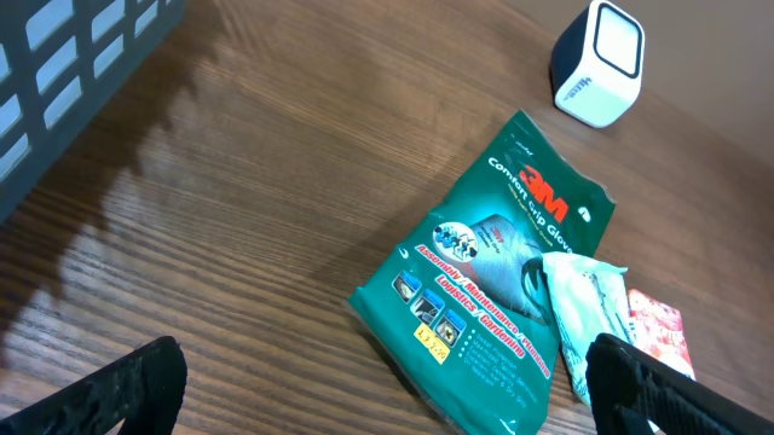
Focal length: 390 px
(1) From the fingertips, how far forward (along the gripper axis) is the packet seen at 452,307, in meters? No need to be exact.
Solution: 0.11 m.
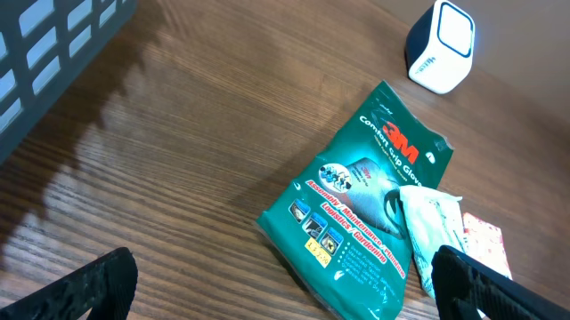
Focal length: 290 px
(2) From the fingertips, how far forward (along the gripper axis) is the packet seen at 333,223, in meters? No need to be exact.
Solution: 0.12 m.
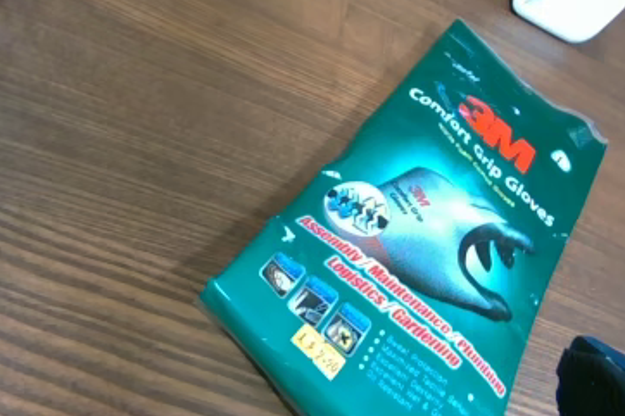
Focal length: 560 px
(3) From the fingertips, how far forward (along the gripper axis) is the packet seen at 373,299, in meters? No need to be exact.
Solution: 0.12 m.
